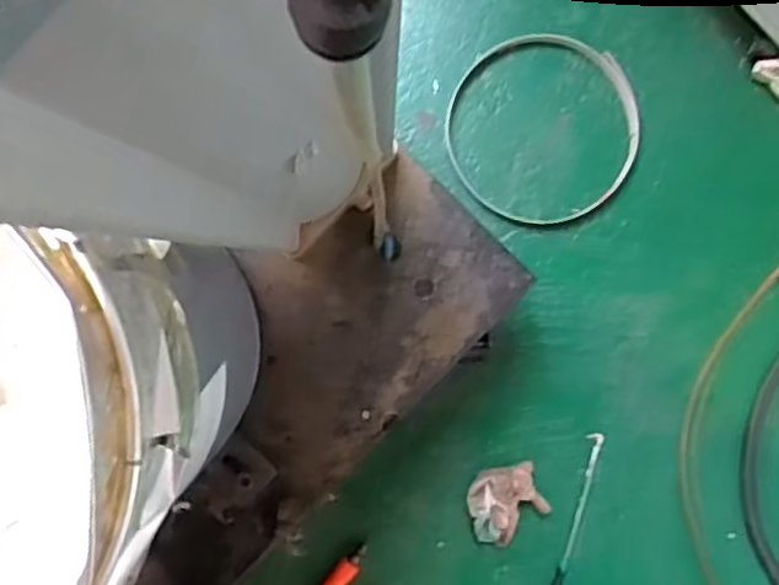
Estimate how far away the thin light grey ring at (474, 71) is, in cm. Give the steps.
Edges: (444, 129), (640, 129)
Real size ≈ 21.8 cm
Apparent size = 640 - 444 = 196 px
Focal length ≈ 790 px
Distance from the camera = focal length × real size / apparent size = 790 × 21.8 / 196 = 87.9 cm
